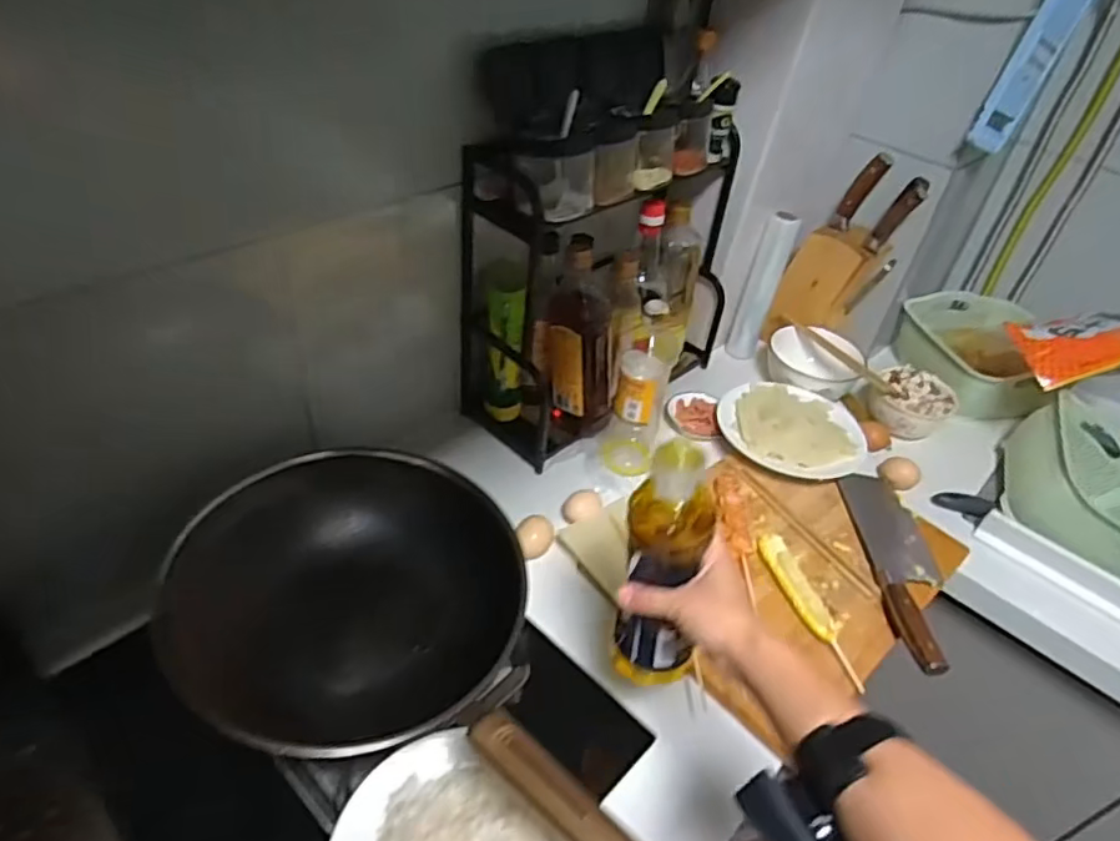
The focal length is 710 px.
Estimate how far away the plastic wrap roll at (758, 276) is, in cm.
111.8
